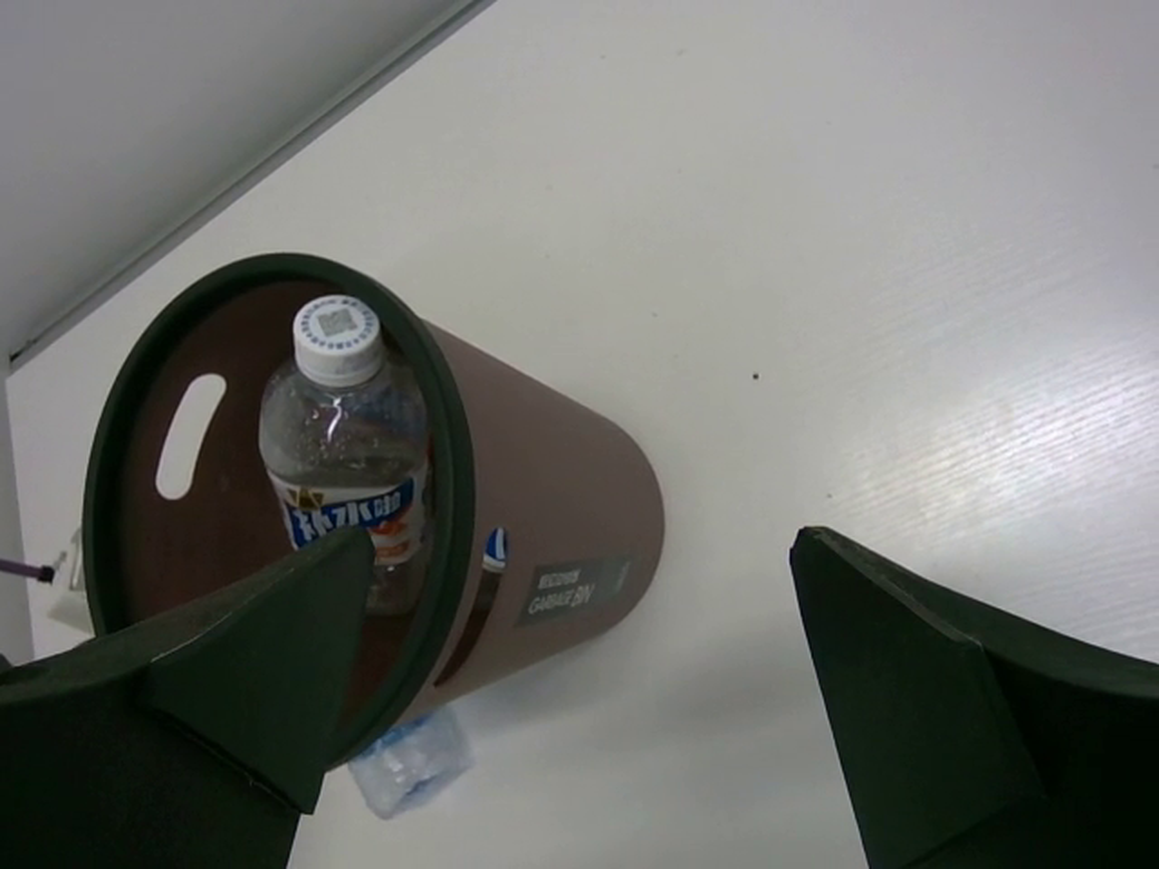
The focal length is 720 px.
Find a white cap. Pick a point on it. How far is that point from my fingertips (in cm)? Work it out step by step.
Where the fingertips would meet: pixel (579, 547), depth ≈ 14.9 cm
White cap: pixel (339, 352), depth ≈ 24.7 cm
Forward = object depth − fingertip depth = 24.7 − 14.9 = 9.8 cm
Right of the fingertips ≈ -8.5 cm
Down from the fingertips ≈ -5.3 cm
Straight-line distance = √(forward² + right² + down²) = √(9.8² + (-8.5)² + (-5.3)²) = 14.0 cm
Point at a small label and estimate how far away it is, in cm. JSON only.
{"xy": [565, 589], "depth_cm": 32.0}
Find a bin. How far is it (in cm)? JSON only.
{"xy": [533, 466], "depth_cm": 28.4}
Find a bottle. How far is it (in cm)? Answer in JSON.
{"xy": [344, 411], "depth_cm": 26.5}
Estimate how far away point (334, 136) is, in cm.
62.4
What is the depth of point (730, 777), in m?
0.409
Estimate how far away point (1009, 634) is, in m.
0.088
